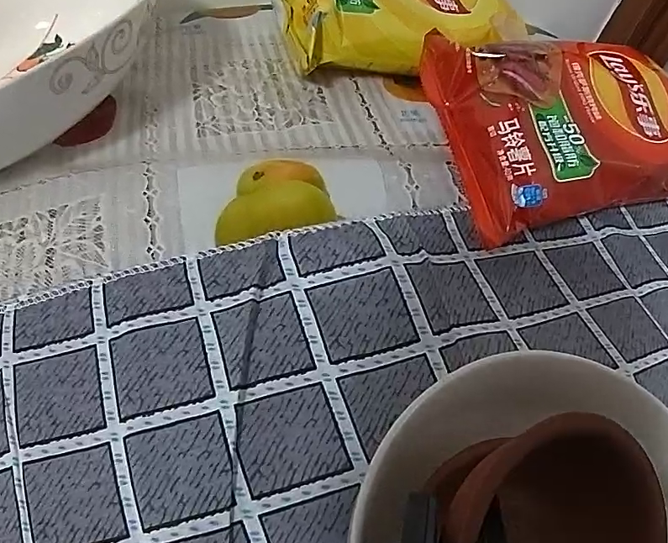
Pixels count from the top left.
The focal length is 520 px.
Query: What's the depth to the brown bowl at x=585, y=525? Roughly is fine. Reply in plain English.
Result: Measured from the camera, the brown bowl at x=585, y=525 is 4 inches away.
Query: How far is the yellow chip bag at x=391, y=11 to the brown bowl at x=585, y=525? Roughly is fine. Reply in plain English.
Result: The real-world distance between the yellow chip bag at x=391, y=11 and the brown bowl at x=585, y=525 is approximately 11 inches.
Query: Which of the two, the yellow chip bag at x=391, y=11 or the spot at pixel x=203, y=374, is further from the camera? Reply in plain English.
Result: When the yellow chip bag at x=391, y=11 and the spot at pixel x=203, y=374 are compared by camera distance, the farther is the yellow chip bag at x=391, y=11.
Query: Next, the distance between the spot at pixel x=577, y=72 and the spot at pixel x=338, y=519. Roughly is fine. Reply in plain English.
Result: The straight-line distance between the spot at pixel x=577, y=72 and the spot at pixel x=338, y=519 is 10 inches.
